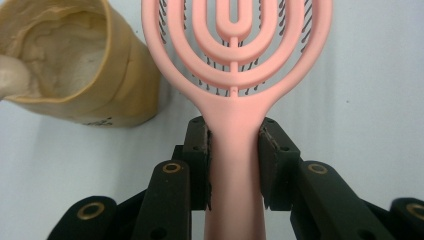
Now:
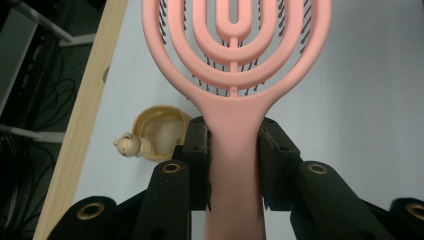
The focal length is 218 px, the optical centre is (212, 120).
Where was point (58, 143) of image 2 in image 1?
out of view
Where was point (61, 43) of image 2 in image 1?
out of view
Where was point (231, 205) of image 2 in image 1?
moved
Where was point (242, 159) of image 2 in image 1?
moved
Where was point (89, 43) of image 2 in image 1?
out of view
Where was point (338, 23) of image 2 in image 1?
out of view
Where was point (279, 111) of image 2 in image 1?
hidden
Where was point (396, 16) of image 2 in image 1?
out of view
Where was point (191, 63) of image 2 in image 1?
moved
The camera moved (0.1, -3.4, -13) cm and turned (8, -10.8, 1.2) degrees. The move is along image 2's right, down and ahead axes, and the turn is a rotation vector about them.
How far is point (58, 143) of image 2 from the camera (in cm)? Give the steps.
In image 1: out of view, so can't triangulate
Depth by eye ≈ 143.2 cm
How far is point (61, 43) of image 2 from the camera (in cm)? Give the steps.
In image 1: out of view, so can't triangulate
Depth by eye ≈ 172.1 cm
